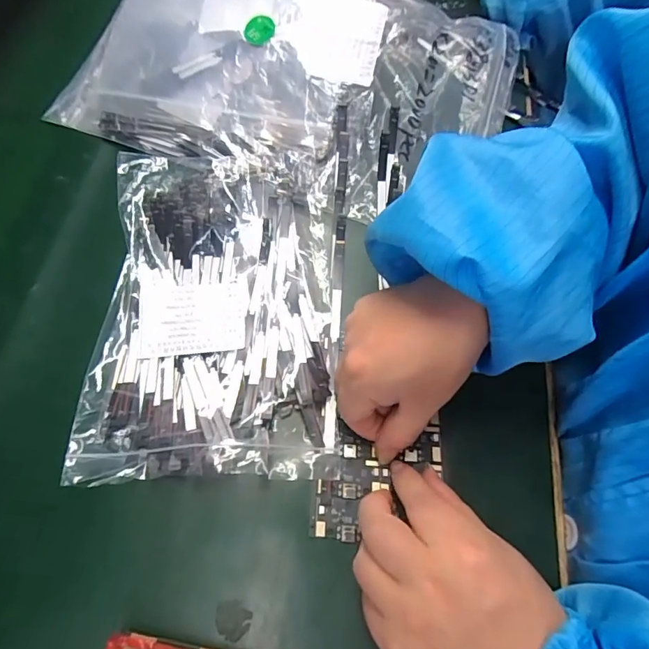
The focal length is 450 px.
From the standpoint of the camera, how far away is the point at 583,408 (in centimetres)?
25.9

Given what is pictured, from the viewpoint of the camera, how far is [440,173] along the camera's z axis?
223mm

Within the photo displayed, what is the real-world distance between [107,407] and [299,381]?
4.61 inches

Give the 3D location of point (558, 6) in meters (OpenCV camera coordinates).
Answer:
(0.200, -0.274, 0.400)

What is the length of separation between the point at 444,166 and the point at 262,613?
0.25 m

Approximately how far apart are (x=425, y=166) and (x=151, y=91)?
261mm

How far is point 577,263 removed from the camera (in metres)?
0.22

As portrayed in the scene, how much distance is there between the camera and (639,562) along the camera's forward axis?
22.7 cm

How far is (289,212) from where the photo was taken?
0.34 metres

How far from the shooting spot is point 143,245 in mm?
314

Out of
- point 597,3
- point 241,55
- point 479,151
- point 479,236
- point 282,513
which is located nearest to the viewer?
point 479,236

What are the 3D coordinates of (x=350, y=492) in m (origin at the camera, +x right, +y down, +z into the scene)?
(0.014, 0.097, 0.265)

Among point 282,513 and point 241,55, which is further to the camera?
point 241,55

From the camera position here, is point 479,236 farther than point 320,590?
No

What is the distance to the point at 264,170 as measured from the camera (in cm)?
34.1

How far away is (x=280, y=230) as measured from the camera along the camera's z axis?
33.2 centimetres

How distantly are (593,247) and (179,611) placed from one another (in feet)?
0.92

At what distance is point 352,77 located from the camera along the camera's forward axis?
34.5 centimetres

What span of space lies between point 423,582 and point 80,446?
195 millimetres

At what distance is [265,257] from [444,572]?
215 mm

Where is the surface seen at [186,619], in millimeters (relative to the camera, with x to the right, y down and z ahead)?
(-74, 156, 238)

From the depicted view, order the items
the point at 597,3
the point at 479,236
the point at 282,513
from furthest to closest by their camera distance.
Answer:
the point at 597,3 > the point at 282,513 > the point at 479,236

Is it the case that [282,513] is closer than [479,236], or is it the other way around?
[479,236]
